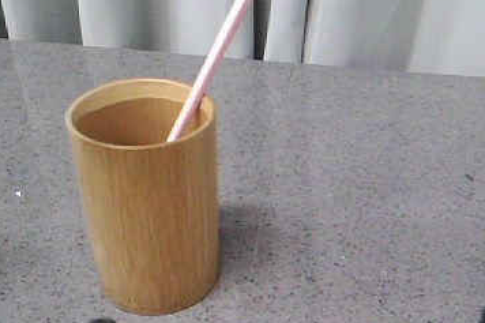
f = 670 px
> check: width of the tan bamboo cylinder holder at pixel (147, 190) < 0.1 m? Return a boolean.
true
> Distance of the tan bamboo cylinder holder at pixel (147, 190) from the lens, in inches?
14.3 in
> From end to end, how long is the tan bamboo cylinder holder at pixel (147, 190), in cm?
14.6 cm
